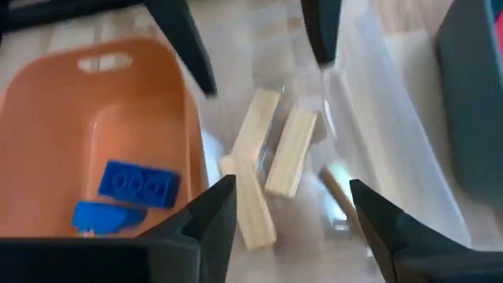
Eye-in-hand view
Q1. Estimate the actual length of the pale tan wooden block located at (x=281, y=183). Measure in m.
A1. 0.075 metres

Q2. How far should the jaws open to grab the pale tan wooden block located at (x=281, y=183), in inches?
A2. 0.9 inches

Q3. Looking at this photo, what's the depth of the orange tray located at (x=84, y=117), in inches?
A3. 10.4 inches

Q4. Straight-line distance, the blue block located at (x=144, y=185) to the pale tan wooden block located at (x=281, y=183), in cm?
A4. 11.8 centimetres

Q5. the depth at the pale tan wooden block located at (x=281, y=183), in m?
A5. 0.207 metres

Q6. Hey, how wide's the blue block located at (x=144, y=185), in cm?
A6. 3.1 centimetres

